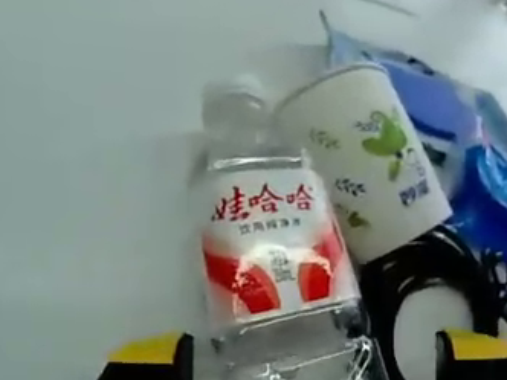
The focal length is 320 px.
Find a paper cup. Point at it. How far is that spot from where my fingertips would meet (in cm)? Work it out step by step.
Where the fingertips would meet: at (297, 324), depth ≈ 12.4 cm
Paper cup: at (348, 119), depth ≈ 13.5 cm
Ahead = object depth - fingertip depth = 13.5 - 12.4 = 1.1 cm
Right of the fingertips ≈ 2.2 cm
Down from the fingertips ≈ -8.5 cm
Straight-line distance = sqrt(ahead^2 + right^2 + down^2) = sqrt(1.1^2 + 2.2^2 + (-8.5)^2) = 8.8 cm
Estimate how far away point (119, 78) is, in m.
0.174
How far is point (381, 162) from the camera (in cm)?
13.3
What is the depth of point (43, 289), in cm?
10.7
